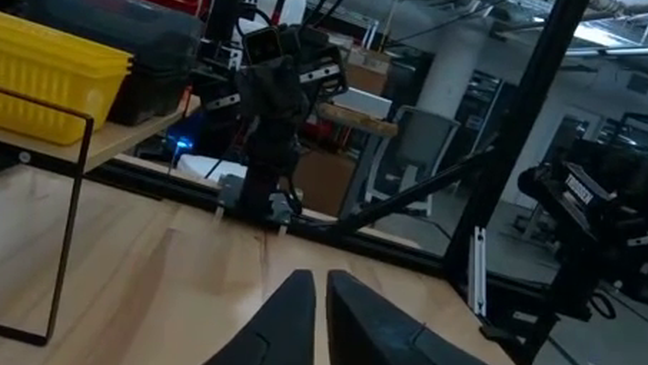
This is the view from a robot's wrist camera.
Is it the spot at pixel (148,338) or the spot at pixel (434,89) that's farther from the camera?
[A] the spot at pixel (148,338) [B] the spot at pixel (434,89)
B
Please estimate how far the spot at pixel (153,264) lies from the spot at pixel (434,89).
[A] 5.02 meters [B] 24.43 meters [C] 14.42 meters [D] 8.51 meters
A
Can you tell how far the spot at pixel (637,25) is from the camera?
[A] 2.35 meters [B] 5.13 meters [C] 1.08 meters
B
